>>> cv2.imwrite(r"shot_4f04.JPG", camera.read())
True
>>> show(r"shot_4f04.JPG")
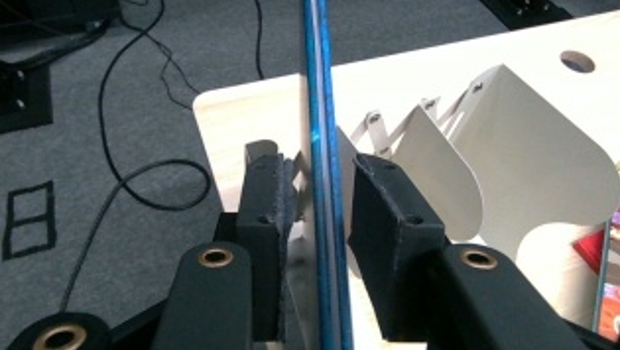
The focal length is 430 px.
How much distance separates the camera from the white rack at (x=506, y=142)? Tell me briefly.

37.6 cm or so.

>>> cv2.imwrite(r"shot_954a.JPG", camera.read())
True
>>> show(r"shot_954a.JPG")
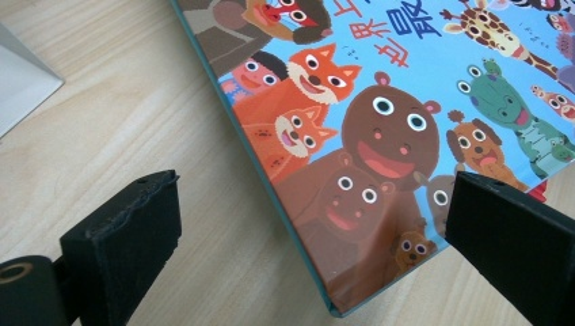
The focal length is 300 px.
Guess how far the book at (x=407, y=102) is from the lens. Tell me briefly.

It's about 12.0 cm away.

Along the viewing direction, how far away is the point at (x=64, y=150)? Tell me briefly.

13.0 cm or so.

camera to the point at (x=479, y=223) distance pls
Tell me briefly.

It's about 7.9 cm away.

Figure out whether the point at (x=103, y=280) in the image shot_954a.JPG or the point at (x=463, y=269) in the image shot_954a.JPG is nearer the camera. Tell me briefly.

The point at (x=103, y=280) in the image shot_954a.JPG.

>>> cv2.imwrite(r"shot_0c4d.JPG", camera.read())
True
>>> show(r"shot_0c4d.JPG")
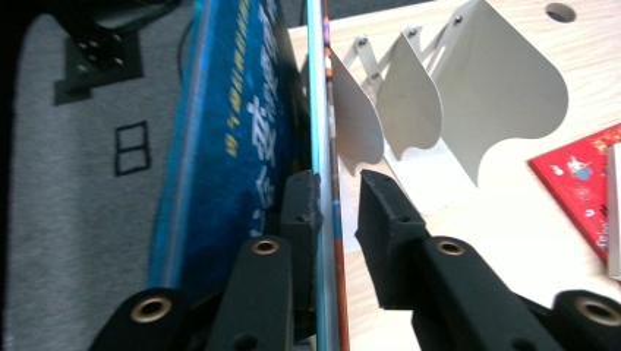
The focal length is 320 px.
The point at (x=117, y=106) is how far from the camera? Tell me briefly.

I'd say 122.3 cm.

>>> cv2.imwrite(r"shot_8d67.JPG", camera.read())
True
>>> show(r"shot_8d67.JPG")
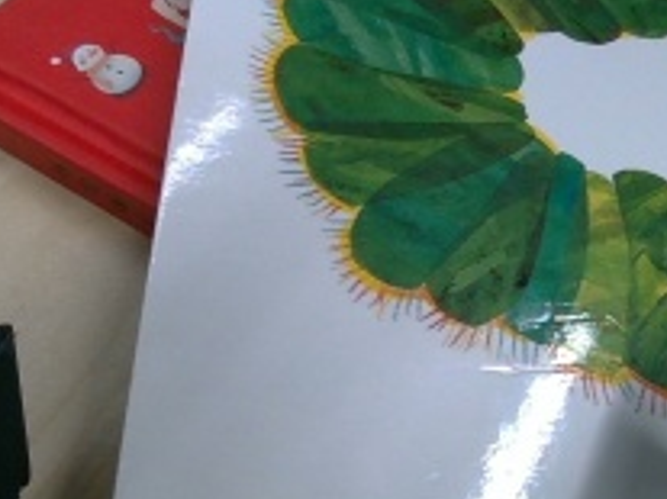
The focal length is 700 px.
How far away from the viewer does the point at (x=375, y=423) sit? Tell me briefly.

The depth is 8.4 cm.

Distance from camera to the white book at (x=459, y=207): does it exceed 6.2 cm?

yes

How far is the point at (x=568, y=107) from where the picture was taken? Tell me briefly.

Its depth is about 13.1 cm.

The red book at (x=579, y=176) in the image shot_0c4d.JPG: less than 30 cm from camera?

no

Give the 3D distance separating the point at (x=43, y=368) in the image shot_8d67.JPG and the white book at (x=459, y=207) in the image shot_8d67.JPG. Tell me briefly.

roughly 7.2 cm

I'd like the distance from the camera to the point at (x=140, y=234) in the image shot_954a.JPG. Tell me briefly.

Around 6.7 cm.

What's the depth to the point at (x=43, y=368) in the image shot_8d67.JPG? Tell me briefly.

The camera is 11.1 cm from the point at (x=43, y=368) in the image shot_8d67.JPG.

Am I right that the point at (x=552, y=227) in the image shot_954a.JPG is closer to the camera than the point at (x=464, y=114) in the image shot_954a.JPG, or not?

yes

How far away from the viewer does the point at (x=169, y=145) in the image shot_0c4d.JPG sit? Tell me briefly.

Around 115.2 cm.

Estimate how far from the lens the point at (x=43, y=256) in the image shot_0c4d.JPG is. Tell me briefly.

That's 97.5 cm.

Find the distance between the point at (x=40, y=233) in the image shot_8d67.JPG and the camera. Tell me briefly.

12.2 cm or so.

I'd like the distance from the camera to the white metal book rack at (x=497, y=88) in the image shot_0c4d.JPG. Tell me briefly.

31.1 cm, roughly.

